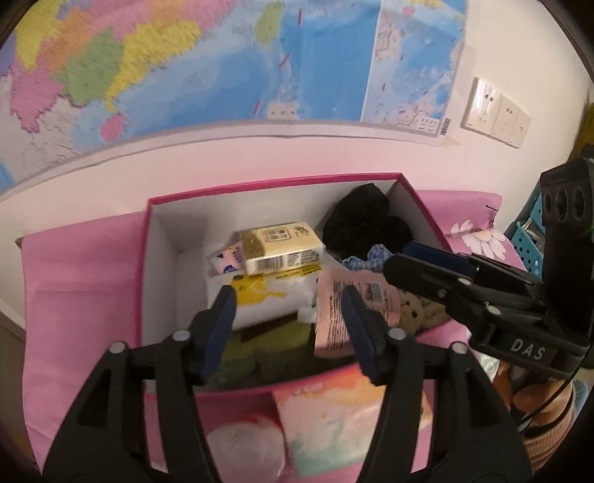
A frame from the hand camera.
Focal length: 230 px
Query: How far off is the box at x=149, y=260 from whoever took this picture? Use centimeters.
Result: Roughly 17 cm.
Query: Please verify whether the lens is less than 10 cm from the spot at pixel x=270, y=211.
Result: Nope.
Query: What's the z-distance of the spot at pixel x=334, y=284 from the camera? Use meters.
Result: Roughly 0.17 m.
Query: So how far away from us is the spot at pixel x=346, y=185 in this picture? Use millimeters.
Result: Roughly 240 mm.
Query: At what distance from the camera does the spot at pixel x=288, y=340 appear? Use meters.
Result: Roughly 0.16 m.
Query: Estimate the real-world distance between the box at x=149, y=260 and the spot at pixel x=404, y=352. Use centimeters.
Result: Roughly 20 cm.
